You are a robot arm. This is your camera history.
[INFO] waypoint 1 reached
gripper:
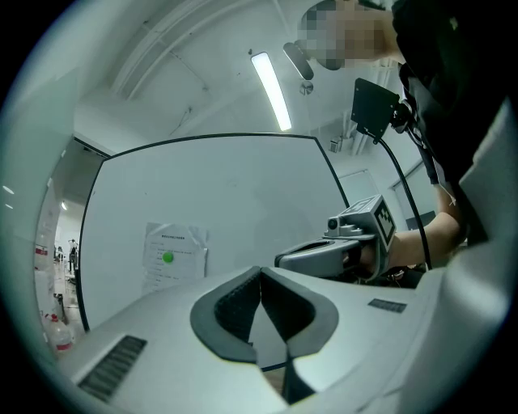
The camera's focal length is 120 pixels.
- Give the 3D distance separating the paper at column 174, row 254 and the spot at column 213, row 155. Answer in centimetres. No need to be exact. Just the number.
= 37
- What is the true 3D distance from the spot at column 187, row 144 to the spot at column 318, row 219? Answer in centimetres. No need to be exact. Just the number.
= 60
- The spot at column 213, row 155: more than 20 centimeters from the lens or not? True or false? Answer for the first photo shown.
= True
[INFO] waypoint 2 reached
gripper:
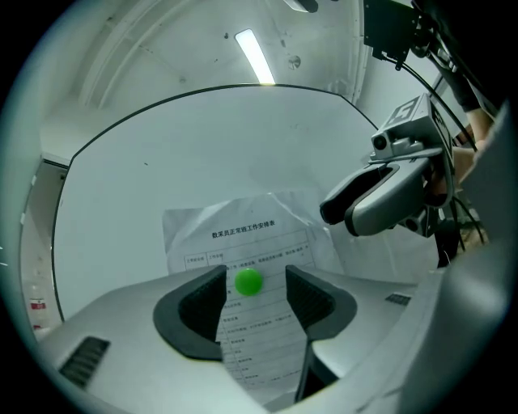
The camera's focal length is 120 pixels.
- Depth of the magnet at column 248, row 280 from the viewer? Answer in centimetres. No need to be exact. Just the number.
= 12
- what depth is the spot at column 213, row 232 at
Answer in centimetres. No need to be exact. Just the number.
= 14
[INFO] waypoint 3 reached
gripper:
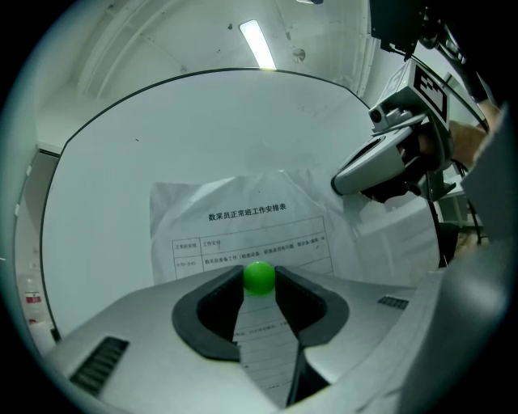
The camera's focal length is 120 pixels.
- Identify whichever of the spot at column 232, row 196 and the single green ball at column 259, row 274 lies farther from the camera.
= spot at column 232, row 196
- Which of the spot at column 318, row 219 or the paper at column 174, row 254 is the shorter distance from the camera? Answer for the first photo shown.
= paper at column 174, row 254
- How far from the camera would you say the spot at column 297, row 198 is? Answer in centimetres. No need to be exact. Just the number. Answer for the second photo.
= 17
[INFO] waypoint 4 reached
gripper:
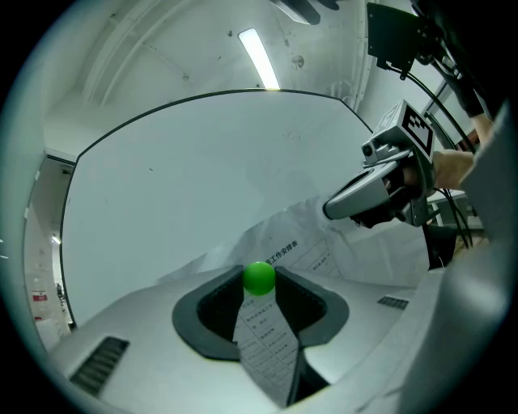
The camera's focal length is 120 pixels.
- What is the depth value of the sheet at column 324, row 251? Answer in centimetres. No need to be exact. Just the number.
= 18
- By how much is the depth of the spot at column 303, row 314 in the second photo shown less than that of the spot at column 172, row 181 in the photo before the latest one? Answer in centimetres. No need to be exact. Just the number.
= 5
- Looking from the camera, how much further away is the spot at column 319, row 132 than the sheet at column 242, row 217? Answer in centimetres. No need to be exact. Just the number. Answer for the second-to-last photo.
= 6
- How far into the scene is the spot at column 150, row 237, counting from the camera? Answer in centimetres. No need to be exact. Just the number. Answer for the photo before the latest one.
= 10
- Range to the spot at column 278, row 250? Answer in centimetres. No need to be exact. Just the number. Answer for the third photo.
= 11
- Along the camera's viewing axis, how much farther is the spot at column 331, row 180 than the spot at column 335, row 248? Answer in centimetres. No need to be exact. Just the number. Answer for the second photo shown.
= 4
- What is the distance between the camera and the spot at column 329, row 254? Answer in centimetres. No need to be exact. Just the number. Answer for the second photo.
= 15
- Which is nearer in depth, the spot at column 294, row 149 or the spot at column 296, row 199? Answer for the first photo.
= spot at column 296, row 199
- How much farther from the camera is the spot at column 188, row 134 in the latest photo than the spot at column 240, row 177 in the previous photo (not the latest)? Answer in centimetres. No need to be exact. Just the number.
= 10
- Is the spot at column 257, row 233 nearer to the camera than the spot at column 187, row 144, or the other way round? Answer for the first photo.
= spot at column 257, row 233
